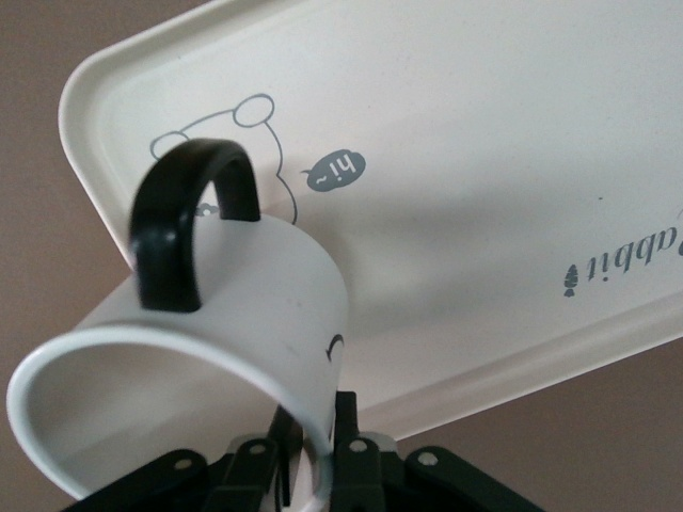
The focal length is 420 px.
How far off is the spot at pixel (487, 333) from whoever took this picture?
~0.213 meters

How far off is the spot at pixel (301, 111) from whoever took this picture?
~0.181 meters

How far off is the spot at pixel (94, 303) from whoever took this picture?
~0.201 meters

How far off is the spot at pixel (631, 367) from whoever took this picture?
~0.223 meters

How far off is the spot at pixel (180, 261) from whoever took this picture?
~0.088 meters

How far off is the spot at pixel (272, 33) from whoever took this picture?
~0.172 meters

